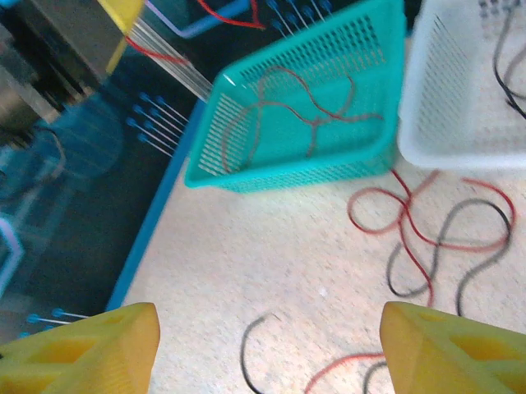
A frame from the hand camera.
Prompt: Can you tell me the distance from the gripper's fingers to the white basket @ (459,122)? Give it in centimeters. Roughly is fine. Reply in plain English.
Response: Straight-line range from the fingertips to the white basket: 39 cm.

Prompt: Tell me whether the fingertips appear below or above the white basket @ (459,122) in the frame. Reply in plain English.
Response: In the frame, the fingertips are below the white basket @ (459,122).

